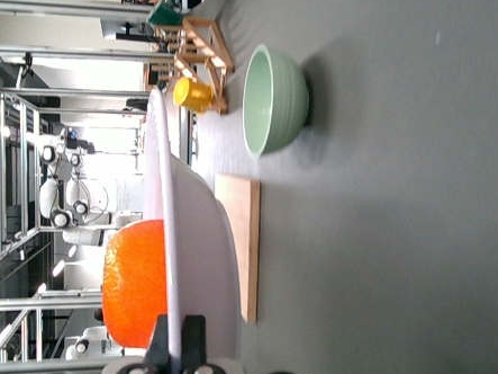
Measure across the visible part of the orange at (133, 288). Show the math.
Physical size ≈ 5.6 cm
Edges: (133, 224), (133, 347)
Apparent size = 347 - 224 = 123 px
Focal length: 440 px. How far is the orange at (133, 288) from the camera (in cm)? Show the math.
Distance from the camera = focal length * physical size / apparent size = 440 * 5.6 / 123 = 20.0 cm
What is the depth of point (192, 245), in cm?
17.0
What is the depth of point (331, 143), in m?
0.456
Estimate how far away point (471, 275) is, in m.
0.262
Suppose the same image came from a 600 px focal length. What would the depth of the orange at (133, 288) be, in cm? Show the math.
Distance from the camera = focal length * physical size / apparent size = 600 * 5.6 / 123 = 27.3 cm
